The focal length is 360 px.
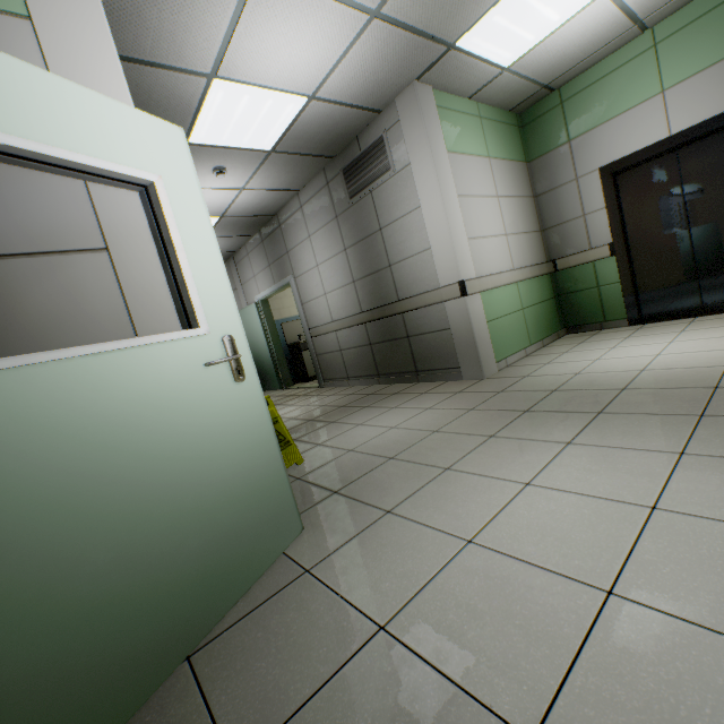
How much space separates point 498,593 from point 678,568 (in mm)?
542

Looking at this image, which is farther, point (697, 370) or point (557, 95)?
point (557, 95)

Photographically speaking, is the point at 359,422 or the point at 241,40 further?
the point at 359,422

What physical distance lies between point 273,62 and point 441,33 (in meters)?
1.54

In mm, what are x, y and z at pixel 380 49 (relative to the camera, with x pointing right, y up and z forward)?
(167, 2800, 3240)

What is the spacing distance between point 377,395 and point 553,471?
3.12 metres

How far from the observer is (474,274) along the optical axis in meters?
4.19

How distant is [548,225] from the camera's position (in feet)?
17.6

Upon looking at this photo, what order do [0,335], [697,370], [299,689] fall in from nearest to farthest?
1. [299,689]
2. [0,335]
3. [697,370]

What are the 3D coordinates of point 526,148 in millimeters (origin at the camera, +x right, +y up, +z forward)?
(2407, 3118, 5293)

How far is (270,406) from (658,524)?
2.44m

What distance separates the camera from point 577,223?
16.6 feet

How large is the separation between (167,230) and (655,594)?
2.09m

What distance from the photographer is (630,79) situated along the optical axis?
426 cm

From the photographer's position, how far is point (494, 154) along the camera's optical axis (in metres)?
4.75

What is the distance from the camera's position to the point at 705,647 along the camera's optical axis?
2.89ft

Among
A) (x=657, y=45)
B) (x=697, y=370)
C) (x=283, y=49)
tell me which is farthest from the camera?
(x=657, y=45)

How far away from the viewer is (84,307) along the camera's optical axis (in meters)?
1.58

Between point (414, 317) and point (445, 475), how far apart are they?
2.91 m

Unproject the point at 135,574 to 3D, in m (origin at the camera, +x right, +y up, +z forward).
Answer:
(-0.72, -0.67, 1.15)

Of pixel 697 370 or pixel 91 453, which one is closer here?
pixel 91 453

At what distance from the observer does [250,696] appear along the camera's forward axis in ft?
3.51

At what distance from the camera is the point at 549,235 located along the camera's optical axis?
5.38 metres
